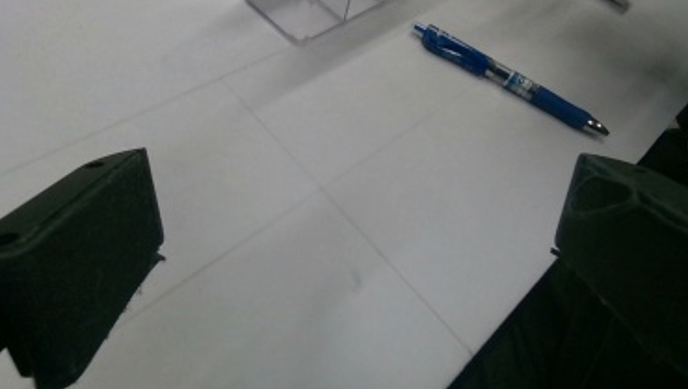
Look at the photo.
I want the one farther from the camera, the point at (478, 285) or the point at (616, 13).
[a] the point at (616, 13) [b] the point at (478, 285)
[a]
Measure the point at (478, 285) to the point at (328, 45), straight line.
[a] 17.6 centimetres [b] 12.5 centimetres [c] 6.3 centimetres [d] 8.8 centimetres
[a]
Which one is farther, camera-wise: the point at (106, 51) or the point at (328, 45)?
[a] the point at (328, 45) [b] the point at (106, 51)
[a]
which is nearer, the point at (170, 121) or the point at (635, 112)
[a] the point at (635, 112) [b] the point at (170, 121)
[b]
